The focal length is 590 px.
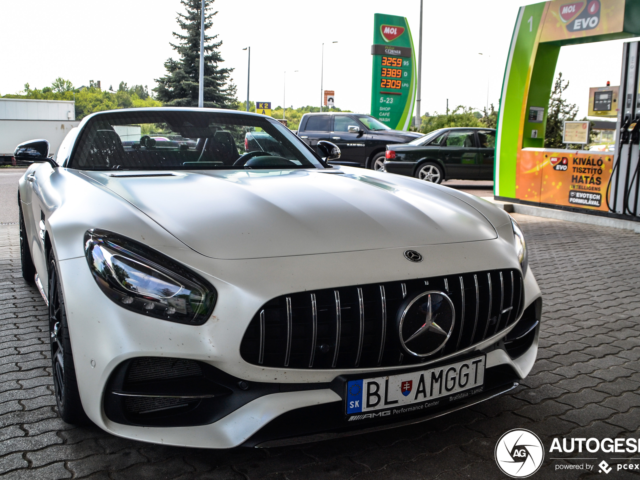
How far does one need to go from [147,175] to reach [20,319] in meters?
1.78

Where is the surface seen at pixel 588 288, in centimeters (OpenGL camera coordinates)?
(235, -43, -523)

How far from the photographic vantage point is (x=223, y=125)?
3.77 meters

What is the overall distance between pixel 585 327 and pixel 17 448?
348 centimetres

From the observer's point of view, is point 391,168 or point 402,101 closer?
point 391,168

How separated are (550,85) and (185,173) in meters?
9.57

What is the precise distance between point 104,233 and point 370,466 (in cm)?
130

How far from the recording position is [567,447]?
2.43 meters

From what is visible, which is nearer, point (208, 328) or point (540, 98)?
point (208, 328)

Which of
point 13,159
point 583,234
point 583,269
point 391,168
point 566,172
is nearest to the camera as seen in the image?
point 13,159

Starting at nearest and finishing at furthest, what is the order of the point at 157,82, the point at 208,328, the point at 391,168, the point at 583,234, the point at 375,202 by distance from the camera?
the point at 208,328 → the point at 375,202 → the point at 583,234 → the point at 391,168 → the point at 157,82

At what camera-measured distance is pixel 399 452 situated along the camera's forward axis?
2338 millimetres

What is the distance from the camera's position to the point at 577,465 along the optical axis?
2.29 m

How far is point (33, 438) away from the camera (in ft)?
7.84

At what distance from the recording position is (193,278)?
75.7 inches

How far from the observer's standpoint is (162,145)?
343cm

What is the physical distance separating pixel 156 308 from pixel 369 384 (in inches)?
29.7

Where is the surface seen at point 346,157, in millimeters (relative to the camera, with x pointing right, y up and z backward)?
(743, 2320, -16755)

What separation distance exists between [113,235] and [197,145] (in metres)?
1.58

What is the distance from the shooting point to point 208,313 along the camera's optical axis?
6.19 ft

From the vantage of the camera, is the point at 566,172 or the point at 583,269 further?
the point at 566,172

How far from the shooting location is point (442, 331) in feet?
6.92

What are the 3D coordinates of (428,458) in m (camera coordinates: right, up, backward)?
(0.42, -0.84, -2.30)
